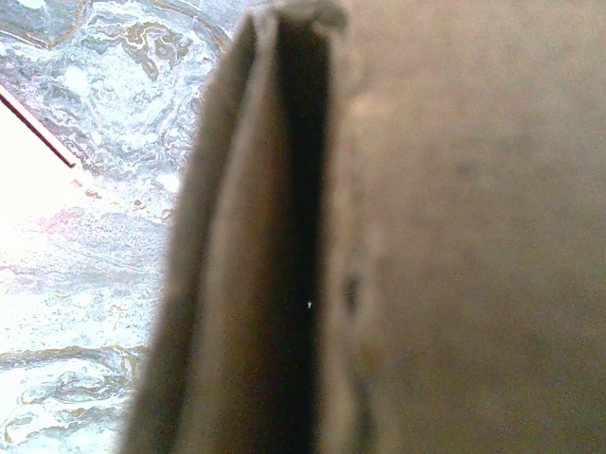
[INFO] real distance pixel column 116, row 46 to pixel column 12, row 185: 13.6 cm.
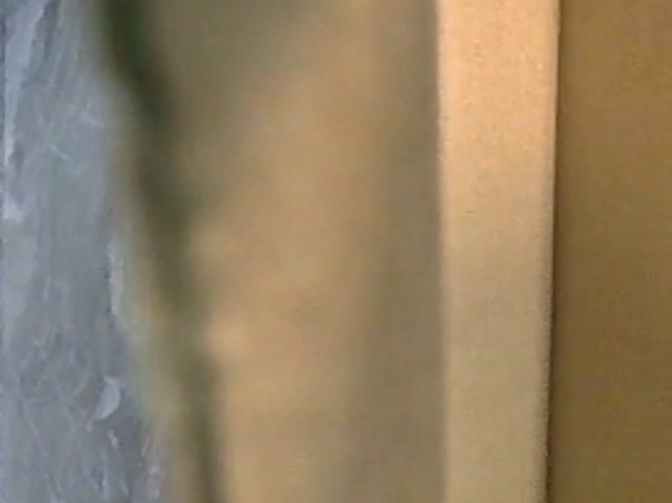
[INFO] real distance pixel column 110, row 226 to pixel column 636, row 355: 26.3 cm.
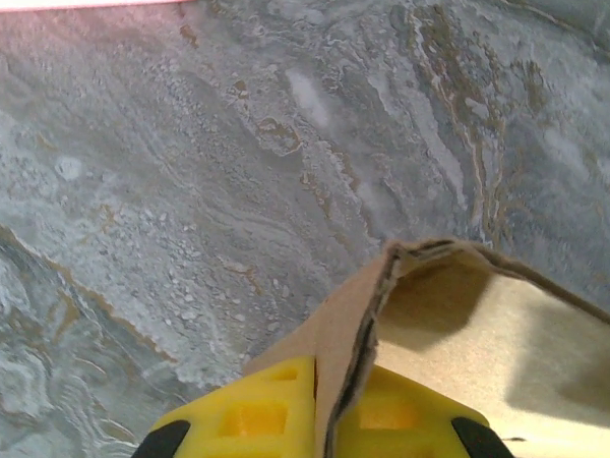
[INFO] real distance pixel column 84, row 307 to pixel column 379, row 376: 14.3 cm.
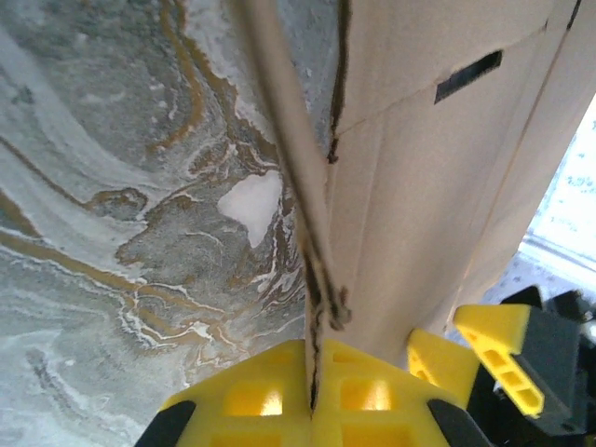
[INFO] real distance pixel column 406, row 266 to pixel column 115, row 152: 15.7 cm.
